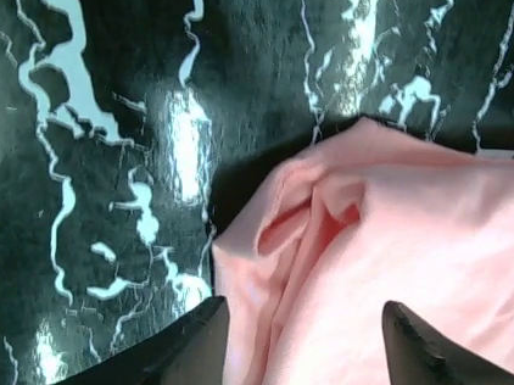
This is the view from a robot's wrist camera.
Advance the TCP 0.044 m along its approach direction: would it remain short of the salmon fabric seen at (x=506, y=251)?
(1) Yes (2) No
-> (1)
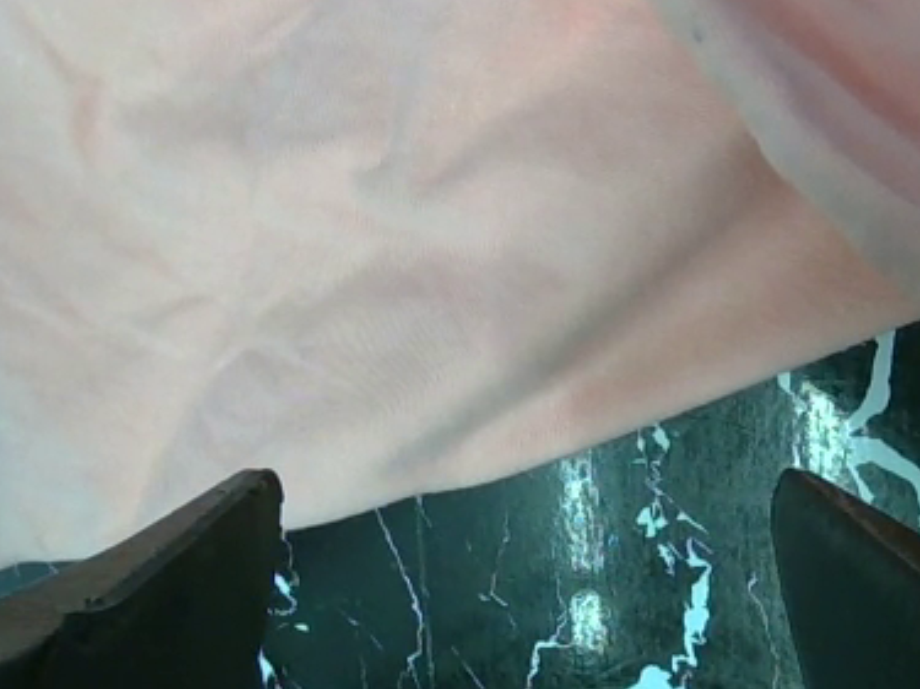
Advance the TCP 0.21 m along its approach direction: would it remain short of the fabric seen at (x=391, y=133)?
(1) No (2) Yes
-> (1)
